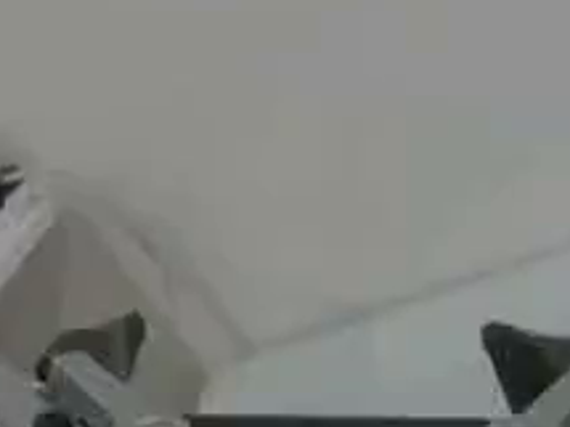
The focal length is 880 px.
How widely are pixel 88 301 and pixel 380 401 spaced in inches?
11.21

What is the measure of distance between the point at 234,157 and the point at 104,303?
7.14 inches

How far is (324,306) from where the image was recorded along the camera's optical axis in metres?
0.768

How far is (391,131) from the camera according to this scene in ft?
2.325

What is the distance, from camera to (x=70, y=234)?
0.768m

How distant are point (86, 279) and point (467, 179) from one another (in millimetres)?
342

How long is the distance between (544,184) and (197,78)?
29.5 cm

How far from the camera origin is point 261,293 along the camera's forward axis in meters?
0.769

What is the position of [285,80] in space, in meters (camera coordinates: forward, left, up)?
(0.703, 0.000, 0.108)

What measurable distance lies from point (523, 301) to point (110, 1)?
404 mm

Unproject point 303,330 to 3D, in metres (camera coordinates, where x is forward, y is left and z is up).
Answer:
(0.778, -0.016, -0.100)

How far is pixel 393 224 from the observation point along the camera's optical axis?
2.415 feet

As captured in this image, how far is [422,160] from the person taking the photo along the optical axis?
2.345 feet

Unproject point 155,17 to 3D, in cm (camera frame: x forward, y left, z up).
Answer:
(69.6, 10.5, 15.9)

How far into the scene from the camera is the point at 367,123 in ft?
2.325

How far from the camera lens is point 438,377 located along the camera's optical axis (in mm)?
648

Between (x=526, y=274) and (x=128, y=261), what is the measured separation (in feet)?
1.104

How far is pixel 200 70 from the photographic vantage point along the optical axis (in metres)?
0.708
